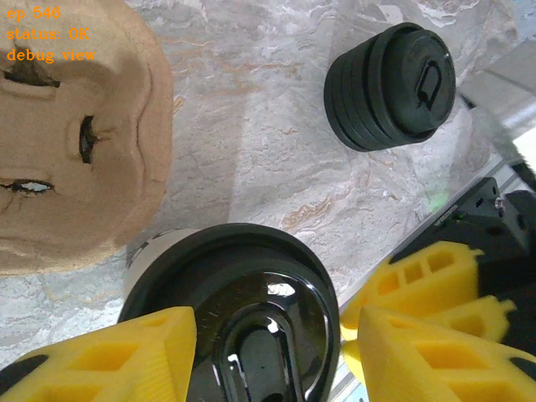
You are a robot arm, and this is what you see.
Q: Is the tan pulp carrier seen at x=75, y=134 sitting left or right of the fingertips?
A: left
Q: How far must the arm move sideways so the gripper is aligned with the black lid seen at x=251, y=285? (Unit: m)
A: left by 0.008m
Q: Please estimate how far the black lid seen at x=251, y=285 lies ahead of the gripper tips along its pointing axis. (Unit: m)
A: 0.016m
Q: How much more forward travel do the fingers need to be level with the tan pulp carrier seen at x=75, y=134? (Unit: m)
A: 0.078m
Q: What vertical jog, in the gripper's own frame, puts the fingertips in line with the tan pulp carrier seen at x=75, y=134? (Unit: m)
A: up by 0.035m
